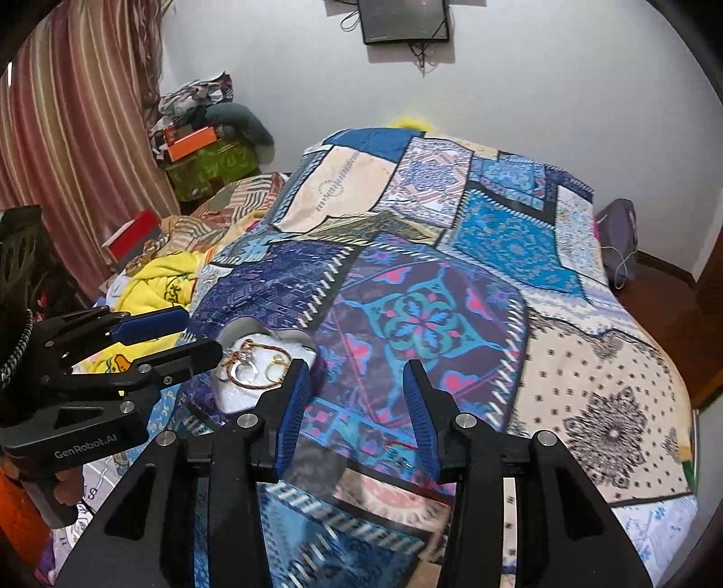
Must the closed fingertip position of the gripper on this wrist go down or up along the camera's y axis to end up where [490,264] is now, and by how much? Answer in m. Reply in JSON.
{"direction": "up", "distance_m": 0.089}

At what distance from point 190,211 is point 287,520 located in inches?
74.78

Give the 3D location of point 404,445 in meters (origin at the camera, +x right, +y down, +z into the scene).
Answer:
(0.041, 0.116, 0.198)

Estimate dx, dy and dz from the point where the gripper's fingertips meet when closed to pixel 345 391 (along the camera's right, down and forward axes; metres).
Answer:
(-0.007, 0.043, 0.103)

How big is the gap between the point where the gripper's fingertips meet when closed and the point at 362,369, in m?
0.117

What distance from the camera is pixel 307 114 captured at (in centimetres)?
132.0

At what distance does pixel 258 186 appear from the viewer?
0.998 meters

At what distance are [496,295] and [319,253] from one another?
21.1cm

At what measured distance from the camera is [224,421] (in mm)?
209

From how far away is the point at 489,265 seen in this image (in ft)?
1.229

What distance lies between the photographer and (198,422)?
209 mm

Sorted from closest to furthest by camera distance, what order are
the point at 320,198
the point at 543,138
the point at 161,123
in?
the point at 320,198, the point at 543,138, the point at 161,123

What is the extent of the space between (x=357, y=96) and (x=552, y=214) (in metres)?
1.161

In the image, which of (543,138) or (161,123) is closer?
(543,138)

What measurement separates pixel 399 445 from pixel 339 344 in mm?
109

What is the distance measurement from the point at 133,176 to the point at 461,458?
2023mm

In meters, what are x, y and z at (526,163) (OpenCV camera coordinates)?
(0.443, -0.343, 0.547)

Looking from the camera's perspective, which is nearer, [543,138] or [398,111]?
[543,138]

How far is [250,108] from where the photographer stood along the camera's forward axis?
4.521 ft

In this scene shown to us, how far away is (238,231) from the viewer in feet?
1.945

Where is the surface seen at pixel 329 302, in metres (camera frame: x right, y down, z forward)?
(-0.024, 0.003, 0.291)

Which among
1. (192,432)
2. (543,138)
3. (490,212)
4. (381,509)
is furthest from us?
(543,138)

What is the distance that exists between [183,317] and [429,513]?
22.5 cm

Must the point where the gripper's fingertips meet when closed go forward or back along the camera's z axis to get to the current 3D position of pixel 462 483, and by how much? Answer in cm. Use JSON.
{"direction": "back", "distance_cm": 7.4}

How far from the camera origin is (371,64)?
39.48 inches

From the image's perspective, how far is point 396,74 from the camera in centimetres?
100.5

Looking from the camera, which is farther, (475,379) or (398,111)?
(398,111)
